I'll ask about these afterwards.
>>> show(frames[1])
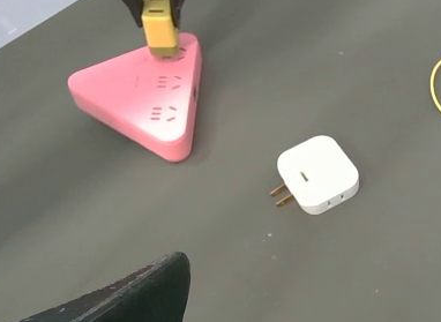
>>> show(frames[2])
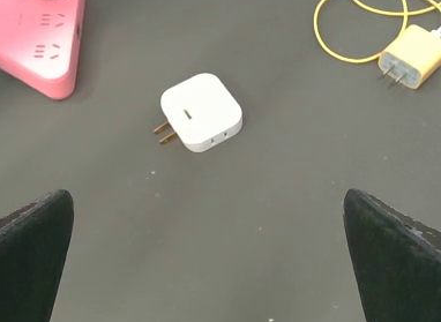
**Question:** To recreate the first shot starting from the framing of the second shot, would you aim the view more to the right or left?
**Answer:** left

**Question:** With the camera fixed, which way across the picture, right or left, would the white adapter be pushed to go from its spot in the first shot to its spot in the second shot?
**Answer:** left

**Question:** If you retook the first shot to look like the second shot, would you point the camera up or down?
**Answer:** down

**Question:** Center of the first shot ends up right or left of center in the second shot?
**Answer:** left

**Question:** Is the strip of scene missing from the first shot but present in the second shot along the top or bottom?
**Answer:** bottom

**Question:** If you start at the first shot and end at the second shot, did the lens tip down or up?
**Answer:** down

